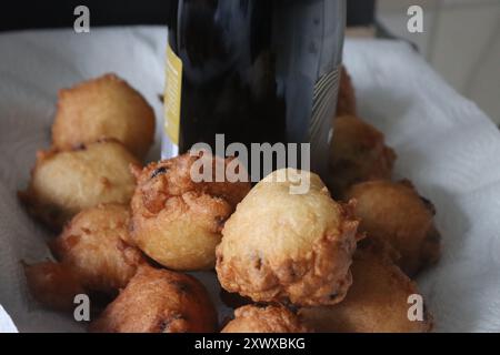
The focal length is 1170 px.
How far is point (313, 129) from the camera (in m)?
0.602
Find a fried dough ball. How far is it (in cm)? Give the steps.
Position in the image: (288, 243)
Edge pixels: (217, 260), (357, 226)
Span in the image = √((357 − 217)² + (260 − 226)²) = 144 px
Actual span ≈ 6.0 cm
Depth = focal length × actual span / span in the image = 1170 × 6.0 / 144 = 48.8 cm
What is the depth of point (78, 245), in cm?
55.7
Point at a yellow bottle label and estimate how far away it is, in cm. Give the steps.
Position in the image: (172, 95)
Edge pixels: (169, 44), (172, 142)
Span in the image = √((172 − 169)² + (142 − 44)²) = 98 px
Actual span ≈ 5.0 cm
Depth = focal length × actual span / span in the image = 1170 × 5.0 / 98 = 59.7 cm
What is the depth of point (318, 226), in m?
0.487
